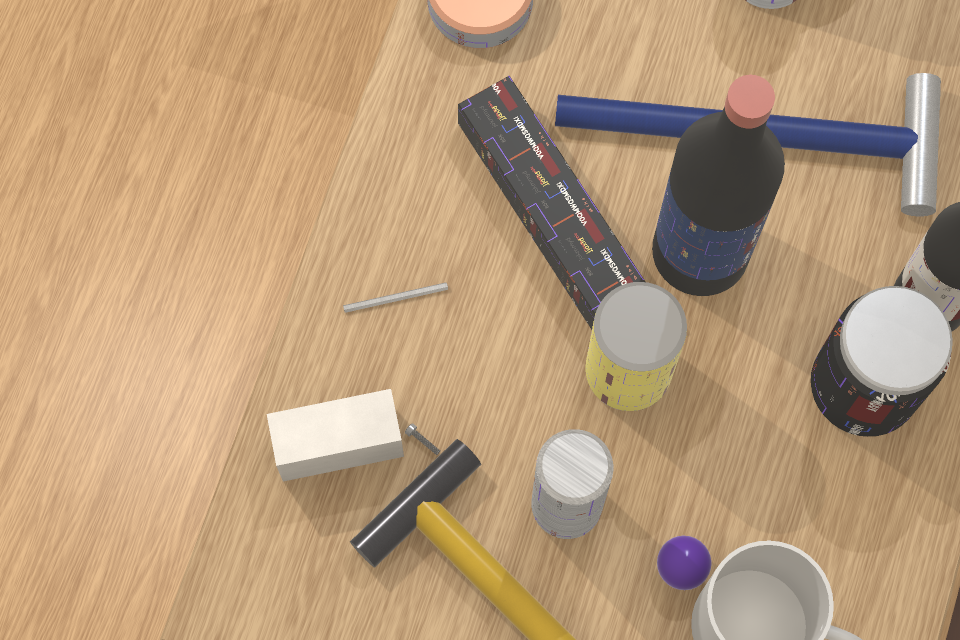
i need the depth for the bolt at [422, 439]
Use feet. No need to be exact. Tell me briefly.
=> The bolt at [422, 439] sits about 5 feet away.
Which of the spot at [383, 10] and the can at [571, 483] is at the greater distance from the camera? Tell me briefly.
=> The spot at [383, 10] is the more distant one.
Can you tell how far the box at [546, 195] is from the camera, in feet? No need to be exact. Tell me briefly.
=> The depth is 5 feet.
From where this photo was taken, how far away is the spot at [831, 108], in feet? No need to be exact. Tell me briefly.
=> The spot at [831, 108] sits about 5 feet away.
